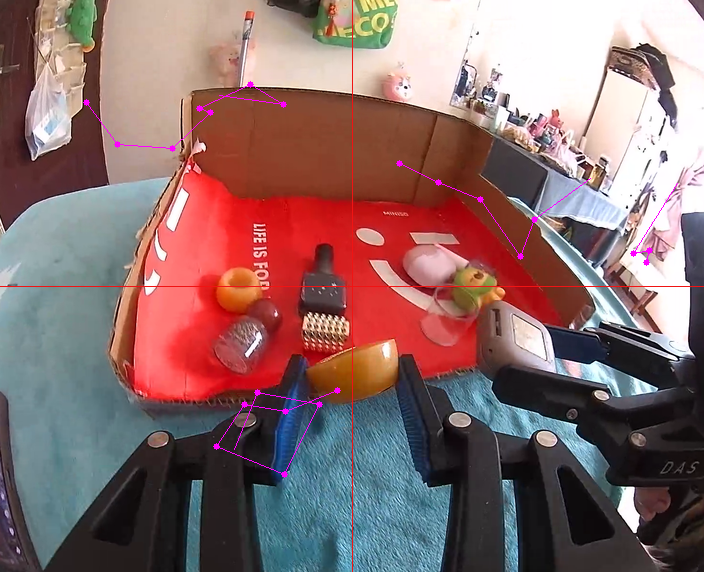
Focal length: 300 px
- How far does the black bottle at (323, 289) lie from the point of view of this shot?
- 21.7 cm
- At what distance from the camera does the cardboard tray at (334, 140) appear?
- 30.8 cm
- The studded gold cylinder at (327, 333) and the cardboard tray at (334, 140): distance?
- 23.0 cm
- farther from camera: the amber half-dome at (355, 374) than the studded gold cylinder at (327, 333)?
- Nope
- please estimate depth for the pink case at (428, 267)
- 26.5 cm
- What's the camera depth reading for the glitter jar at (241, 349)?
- 16.5 cm
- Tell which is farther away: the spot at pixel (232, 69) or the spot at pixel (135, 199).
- The spot at pixel (232, 69)
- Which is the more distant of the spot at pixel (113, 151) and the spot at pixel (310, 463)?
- The spot at pixel (113, 151)
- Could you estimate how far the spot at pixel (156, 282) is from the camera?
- 17.4 cm
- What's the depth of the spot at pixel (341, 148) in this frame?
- 31.8 cm
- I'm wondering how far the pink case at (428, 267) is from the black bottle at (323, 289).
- 10.5 cm
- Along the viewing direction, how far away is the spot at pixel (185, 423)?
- 14.4 cm
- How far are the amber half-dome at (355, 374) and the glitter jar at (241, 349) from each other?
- 9.2 cm
